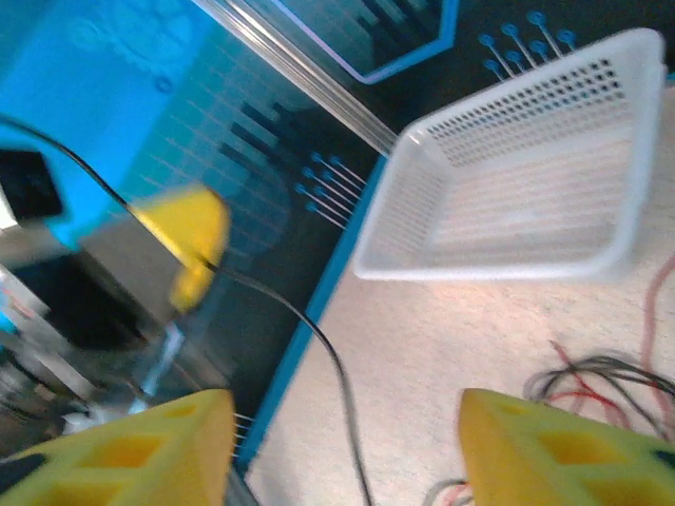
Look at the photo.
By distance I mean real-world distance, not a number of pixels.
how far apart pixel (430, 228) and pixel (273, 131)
About 358 millimeters

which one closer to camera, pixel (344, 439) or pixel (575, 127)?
Pixel (575, 127)

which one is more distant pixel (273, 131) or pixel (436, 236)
Pixel (273, 131)

